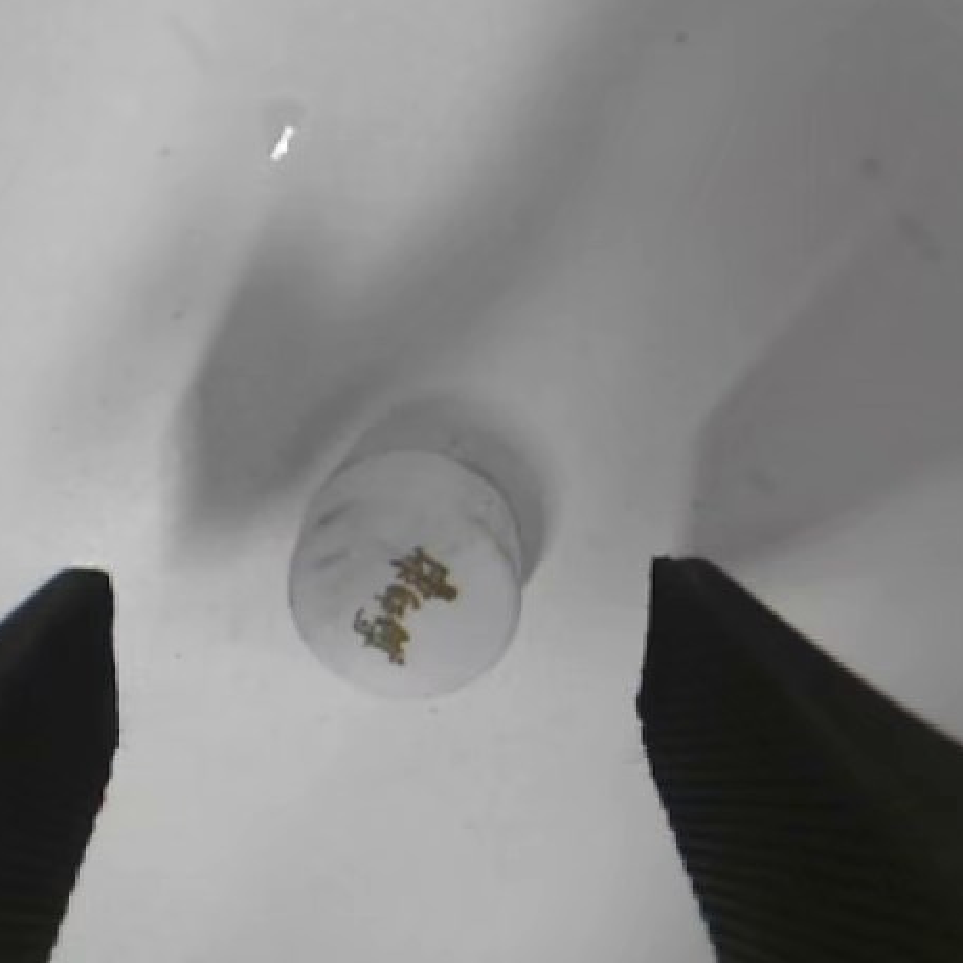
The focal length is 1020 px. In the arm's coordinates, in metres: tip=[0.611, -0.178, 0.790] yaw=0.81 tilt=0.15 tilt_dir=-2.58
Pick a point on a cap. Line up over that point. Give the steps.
Cap: pixel (405, 572)
Going straight down, the gripper lands at: (387, 615)
Gap right in the picture ≈ 0.002 m
Gap up in the picture ≈ 0.006 m
Picture right, in the arm's axes = (cos(yaw), sin(yaw)) = (cos(0.81), sin(0.81)) = (0.689, 0.724)
Picture up, in the arm's axes = (-sin(yaw), cos(yaw)) = (-0.724, 0.689)
Move = gap right × picture right + gap up × picture up = 0.002 × (0.689, 0.724) + 0.006 × (-0.724, 0.689) = (-0.003, 0.006) m
New position = tip + move = (0.611, -0.178) + (-0.003, 0.006) = (0.608, -0.172) m
Length of the move = √((-0.003)² + 0.006²) = 0.007 m
Lined up before moving (within 0.02 m)? 0.007 < 0.02, so yes
